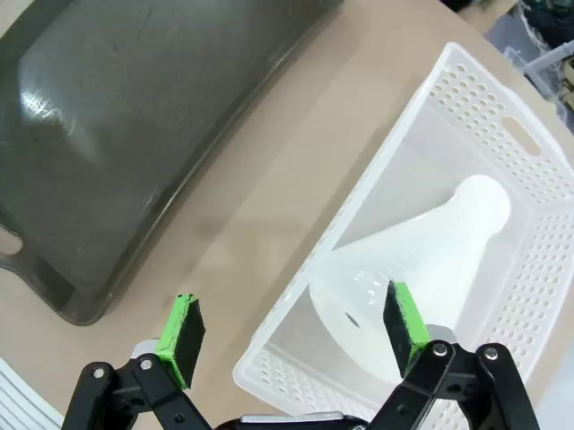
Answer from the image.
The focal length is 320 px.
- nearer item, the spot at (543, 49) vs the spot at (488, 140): the spot at (488, 140)
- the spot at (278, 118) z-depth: 10.2 inches
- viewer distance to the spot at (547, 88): 45.8 inches
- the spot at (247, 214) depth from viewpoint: 9.9 inches
